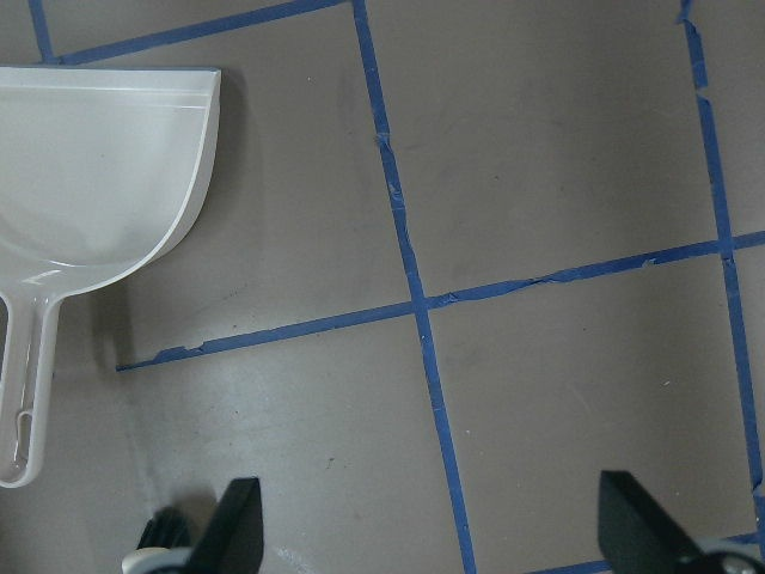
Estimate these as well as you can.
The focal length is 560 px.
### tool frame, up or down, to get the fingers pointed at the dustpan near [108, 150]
Move up.

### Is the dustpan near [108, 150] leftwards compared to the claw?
Yes

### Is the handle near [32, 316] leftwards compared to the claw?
Yes

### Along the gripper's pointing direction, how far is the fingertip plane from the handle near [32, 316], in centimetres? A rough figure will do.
23 centimetres forward.

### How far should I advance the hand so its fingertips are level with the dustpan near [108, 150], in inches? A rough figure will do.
11 inches from the fingertips.

